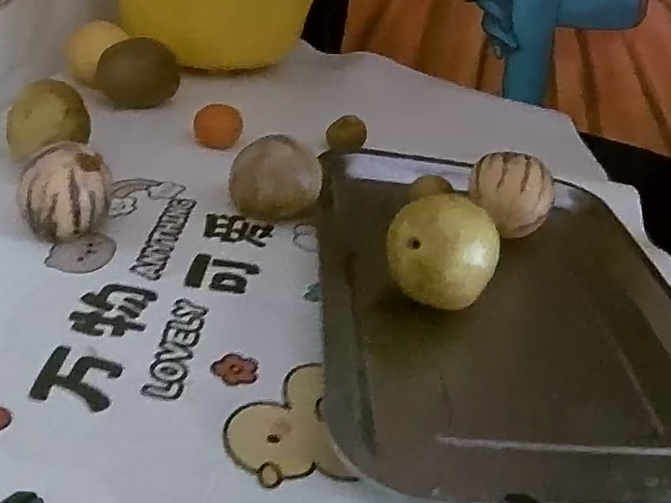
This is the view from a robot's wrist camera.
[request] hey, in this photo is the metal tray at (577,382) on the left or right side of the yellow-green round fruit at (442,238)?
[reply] right
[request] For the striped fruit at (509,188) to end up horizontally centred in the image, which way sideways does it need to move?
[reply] left
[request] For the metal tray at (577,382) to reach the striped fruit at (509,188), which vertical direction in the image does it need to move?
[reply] up
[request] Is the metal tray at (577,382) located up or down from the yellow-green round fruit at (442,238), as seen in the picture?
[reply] down
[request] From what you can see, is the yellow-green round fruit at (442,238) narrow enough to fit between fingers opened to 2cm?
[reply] no
